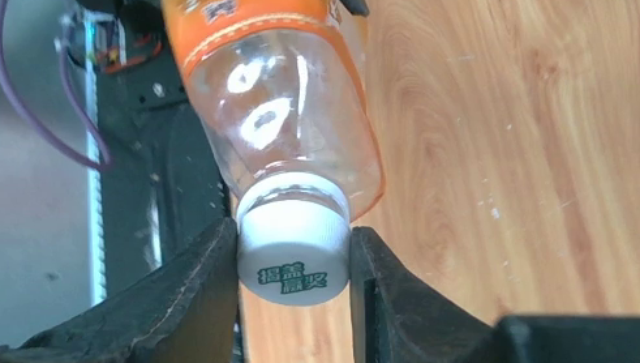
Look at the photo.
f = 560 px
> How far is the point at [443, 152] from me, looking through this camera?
about 44.9 centimeters
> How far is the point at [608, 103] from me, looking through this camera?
about 42.8 centimeters
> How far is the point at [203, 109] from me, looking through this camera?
about 16.3 centimeters
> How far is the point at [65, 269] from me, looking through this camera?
about 50.1 centimeters
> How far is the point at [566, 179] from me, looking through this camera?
about 42.3 centimeters
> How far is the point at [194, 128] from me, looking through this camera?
about 50.2 centimeters
